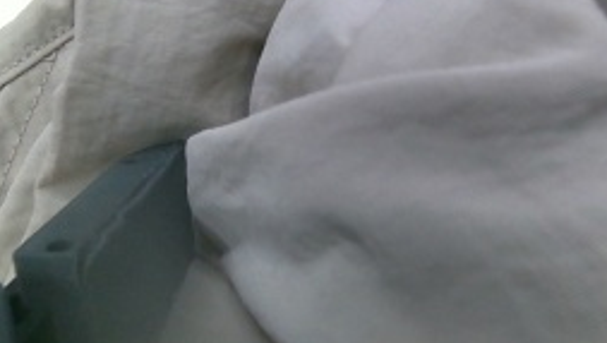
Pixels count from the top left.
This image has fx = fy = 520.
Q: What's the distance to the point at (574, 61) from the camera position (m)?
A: The point at (574, 61) sits about 0.060 m away.
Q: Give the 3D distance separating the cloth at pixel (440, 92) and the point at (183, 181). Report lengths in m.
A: Around 0.045 m.
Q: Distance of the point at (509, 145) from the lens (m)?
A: About 0.061 m.
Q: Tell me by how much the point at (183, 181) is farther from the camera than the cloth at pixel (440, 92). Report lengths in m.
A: Looks like 0.024 m.
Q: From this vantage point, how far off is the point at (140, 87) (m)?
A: Roughly 0.088 m.
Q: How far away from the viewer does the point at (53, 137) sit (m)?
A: Close to 0.090 m.
